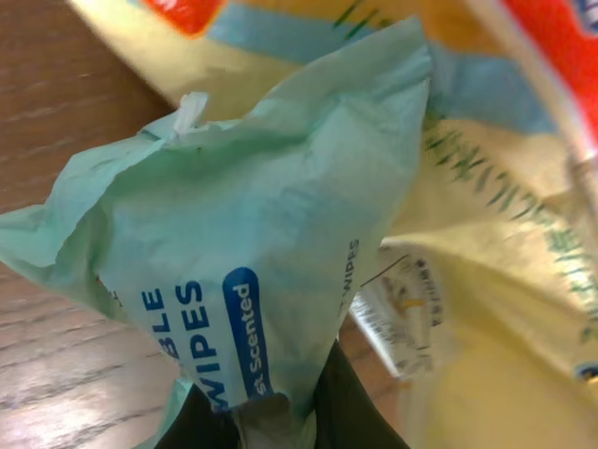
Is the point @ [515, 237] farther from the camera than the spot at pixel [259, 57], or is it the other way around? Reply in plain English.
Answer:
Looking at the point @ [515, 237] and the spot at pixel [259, 57], the one further back is the point @ [515, 237].
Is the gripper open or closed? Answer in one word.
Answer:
Closed
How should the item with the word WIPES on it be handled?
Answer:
Grip it gently but securely, since its soft wrapper crumples easily.
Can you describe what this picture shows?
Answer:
A crinkled mint-green wipes packet is at the dark gripper tips, with shiny yellow, blue and red packaging beside it on a brown wood-grain surface.
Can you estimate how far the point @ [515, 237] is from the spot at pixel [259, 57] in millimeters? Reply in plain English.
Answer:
The distance separating the spot at pixel [259, 57] and the point @ [515, 237] is roughly 110 millimetres.
